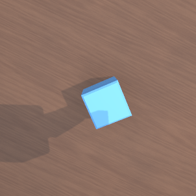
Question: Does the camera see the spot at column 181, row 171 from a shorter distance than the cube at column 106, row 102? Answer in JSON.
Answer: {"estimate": false}

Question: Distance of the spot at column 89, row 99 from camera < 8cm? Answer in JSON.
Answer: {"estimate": false}

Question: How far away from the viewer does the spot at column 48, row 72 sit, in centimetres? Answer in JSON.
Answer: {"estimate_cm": 15.8}

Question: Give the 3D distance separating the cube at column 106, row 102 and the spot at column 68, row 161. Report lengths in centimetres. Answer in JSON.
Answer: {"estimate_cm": 7.9}

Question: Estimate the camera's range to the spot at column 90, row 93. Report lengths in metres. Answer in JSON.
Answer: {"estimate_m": 0.133}

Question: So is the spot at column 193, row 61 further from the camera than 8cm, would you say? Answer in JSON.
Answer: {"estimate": true}

